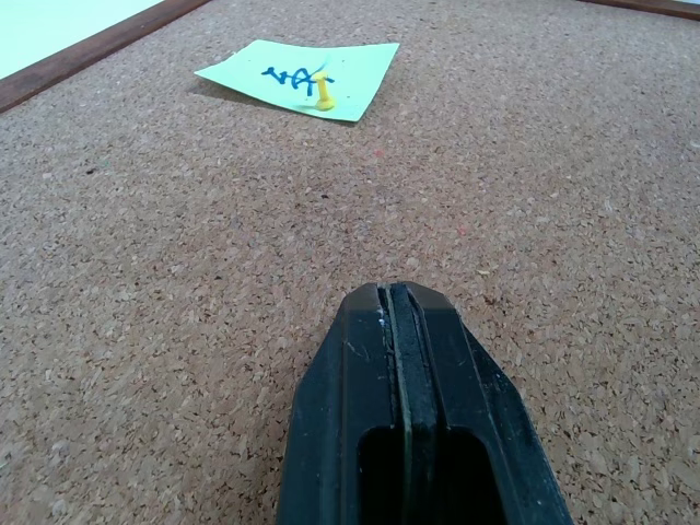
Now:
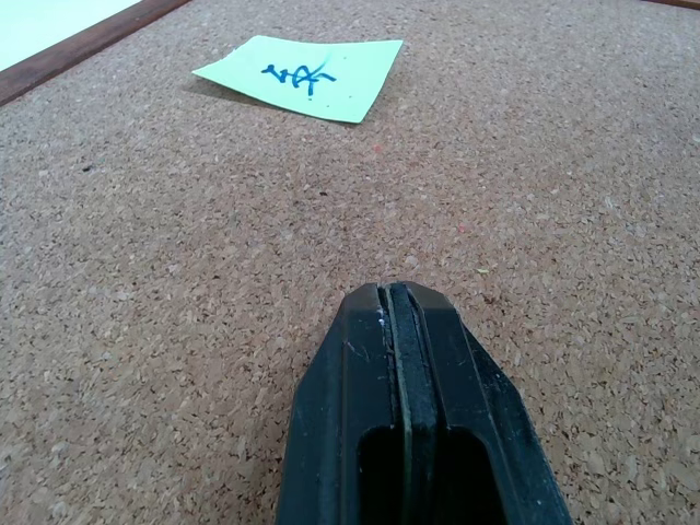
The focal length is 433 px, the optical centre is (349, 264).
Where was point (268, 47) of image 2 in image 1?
[268, 50]
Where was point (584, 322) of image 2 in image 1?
[585, 322]
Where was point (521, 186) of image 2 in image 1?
[521, 189]
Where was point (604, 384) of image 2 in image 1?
[605, 384]
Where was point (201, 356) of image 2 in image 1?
[203, 355]
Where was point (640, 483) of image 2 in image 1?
[643, 483]
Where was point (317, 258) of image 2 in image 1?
[319, 260]
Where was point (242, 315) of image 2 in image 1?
[243, 315]
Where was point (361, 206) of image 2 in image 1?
[362, 208]
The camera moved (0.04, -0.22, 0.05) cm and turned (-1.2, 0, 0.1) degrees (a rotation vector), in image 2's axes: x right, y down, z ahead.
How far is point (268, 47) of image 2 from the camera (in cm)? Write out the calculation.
Match in image 1: (268, 50)
Lens distortion: small
With the camera's turn undone = (268, 50) rotated by (1.2, 0, -0.1) degrees = (267, 39)
Shift in y = 39 - 47 = -8 px, too small to triangulate
Depth by eye: about 19.5 cm
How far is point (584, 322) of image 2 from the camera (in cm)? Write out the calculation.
Match in image 1: (585, 322)
Lens distortion: small
With the camera's turn undone = (585, 322) rotated by (1.2, 0, -0.1) degrees = (584, 312)
Shift in y = 312 - 322 = -10 px
Pixels from centre = 312 - 264 = 48 px
Depth = (focal length * move down - pixels from centre * move ahead) / shift = (433 * (-0.22) - 48 * 0.05) / (-10) = (-95.26 - 2.4) / (-10) = -97.66 / (-10) = 9.8 cm
